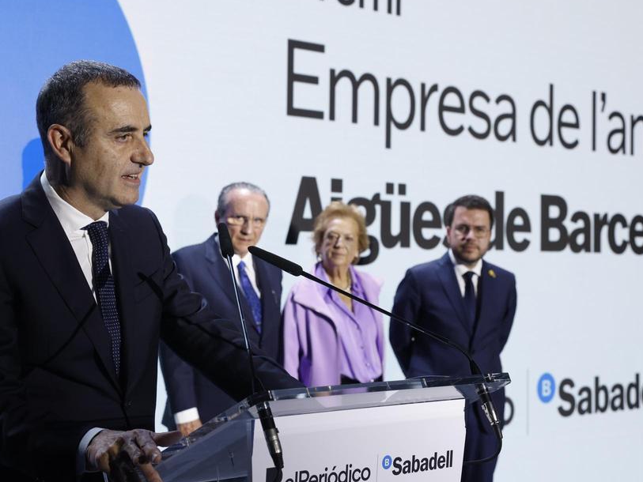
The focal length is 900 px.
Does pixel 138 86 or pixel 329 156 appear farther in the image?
pixel 329 156

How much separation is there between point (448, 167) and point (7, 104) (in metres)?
2.30

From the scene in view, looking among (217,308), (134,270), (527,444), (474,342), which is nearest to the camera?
(134,270)

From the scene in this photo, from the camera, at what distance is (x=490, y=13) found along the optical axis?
487 centimetres

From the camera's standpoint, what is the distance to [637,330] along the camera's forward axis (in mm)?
5566

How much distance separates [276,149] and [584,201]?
7.07 ft

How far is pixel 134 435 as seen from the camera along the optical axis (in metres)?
1.49

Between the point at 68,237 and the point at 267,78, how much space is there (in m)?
2.19

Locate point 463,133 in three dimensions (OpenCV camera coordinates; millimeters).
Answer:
(754, -568, 4739)

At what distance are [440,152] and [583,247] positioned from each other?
1207mm

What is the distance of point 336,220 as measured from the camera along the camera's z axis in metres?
3.98

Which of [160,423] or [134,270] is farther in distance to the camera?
[160,423]

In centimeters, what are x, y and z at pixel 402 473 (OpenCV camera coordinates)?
(15, 44, 172)

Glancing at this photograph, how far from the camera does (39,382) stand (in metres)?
1.81

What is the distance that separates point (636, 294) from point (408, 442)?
4.23 metres

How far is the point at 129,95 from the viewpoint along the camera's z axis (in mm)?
1989

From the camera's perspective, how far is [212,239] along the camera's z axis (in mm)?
3660

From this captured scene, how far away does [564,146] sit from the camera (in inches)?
205

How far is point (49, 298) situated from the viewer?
1834 millimetres

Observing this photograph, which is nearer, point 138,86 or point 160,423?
point 138,86

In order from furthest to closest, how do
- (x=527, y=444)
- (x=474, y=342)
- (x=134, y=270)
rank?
(x=527, y=444)
(x=474, y=342)
(x=134, y=270)

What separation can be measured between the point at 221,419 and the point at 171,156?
2354 millimetres

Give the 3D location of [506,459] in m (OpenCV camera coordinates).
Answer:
(1.00, 1.18, 4.87)
